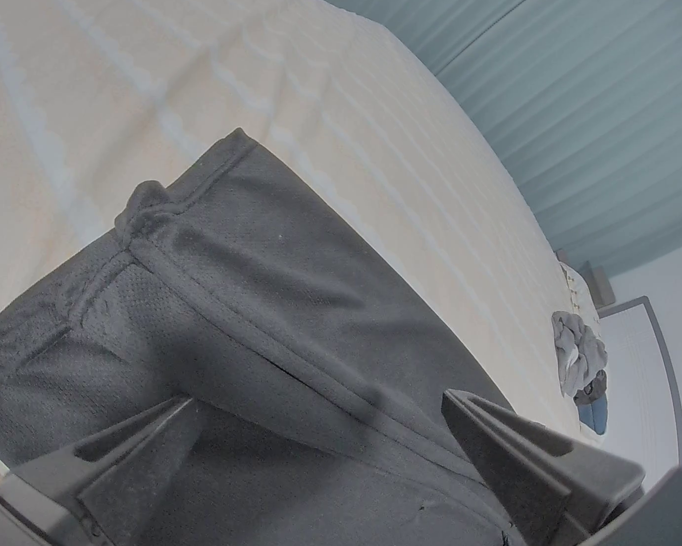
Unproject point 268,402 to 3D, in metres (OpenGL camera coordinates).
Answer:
(-0.031, -0.056, -0.102)

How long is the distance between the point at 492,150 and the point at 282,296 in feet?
3.957

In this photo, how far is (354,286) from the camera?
6.18 inches

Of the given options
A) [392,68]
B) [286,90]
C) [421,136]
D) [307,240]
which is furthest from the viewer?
[392,68]

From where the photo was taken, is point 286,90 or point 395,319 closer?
point 395,319

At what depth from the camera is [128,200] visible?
3.72 inches

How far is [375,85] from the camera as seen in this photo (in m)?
0.354

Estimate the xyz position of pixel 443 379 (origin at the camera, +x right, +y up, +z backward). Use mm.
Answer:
(79, -81, -183)

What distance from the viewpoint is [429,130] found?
42.6 cm

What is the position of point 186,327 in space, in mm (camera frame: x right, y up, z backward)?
(-60, -22, -89)

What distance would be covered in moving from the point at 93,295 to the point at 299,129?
7.37 inches

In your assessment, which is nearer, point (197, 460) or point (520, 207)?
point (197, 460)

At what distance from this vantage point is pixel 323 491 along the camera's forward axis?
0.335 feet

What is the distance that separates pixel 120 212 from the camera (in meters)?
0.093

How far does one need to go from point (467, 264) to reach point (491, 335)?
9.0 cm

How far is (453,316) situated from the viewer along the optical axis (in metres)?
0.240

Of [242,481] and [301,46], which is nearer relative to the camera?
[242,481]

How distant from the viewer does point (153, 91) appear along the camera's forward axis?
0.120m

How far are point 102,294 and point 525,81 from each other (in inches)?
66.54

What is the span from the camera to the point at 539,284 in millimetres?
576

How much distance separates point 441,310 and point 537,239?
0.896 meters

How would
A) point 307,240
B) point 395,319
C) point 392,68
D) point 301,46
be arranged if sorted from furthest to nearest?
point 392,68, point 301,46, point 395,319, point 307,240

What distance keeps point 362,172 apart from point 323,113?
7.3cm
